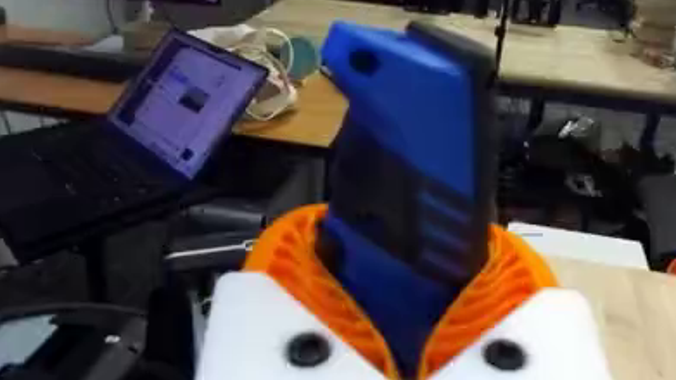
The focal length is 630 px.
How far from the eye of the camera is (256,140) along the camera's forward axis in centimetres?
138.0

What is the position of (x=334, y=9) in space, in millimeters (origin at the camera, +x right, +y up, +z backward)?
(-12, 767, -2674)

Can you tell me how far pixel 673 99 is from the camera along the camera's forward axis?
1999 millimetres

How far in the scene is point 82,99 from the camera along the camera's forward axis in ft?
4.880

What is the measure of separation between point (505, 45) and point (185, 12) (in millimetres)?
1205

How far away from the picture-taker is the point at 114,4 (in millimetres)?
2667

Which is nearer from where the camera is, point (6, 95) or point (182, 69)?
point (182, 69)

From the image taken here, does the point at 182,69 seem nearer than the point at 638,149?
Yes

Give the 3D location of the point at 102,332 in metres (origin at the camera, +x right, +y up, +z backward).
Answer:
(-0.135, -0.082, -0.381)

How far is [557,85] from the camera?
6.787 ft

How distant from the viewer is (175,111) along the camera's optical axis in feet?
3.303

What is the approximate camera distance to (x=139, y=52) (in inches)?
68.65

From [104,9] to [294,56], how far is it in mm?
1429

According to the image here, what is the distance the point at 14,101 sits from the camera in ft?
4.807

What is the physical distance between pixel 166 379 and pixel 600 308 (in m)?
0.587

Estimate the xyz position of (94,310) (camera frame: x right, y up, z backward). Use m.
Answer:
(-0.147, -0.073, -0.400)

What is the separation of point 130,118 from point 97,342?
0.751 metres

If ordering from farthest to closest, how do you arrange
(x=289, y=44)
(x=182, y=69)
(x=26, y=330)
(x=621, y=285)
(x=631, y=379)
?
(x=289, y=44)
(x=182, y=69)
(x=621, y=285)
(x=631, y=379)
(x=26, y=330)

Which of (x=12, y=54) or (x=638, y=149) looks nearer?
(x=12, y=54)

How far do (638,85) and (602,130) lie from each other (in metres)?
1.126

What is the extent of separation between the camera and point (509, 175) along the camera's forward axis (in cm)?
276.5

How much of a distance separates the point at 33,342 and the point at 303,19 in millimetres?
2189

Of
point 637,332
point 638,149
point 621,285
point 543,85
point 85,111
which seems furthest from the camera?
point 638,149
